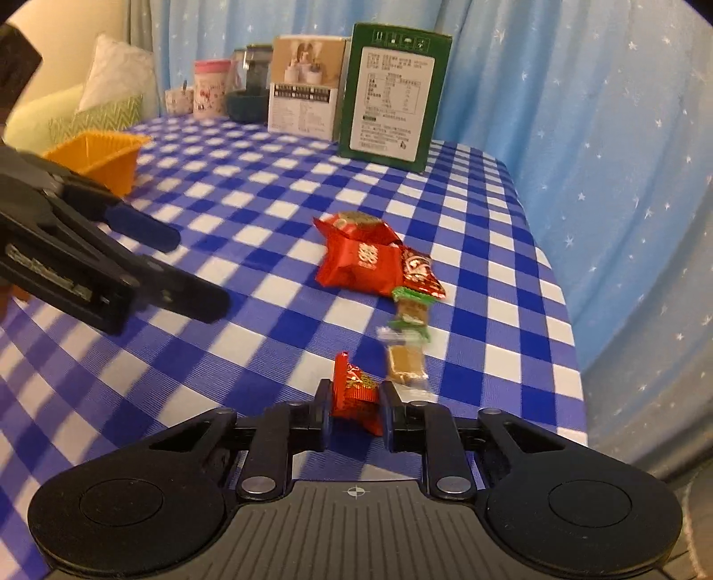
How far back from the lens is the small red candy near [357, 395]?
5.2 inches

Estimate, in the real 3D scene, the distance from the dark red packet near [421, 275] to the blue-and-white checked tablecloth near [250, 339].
5.2 inches

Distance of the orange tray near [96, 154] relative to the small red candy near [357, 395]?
20.1 inches

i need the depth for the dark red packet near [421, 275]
9.7 inches

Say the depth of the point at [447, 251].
11.8 inches

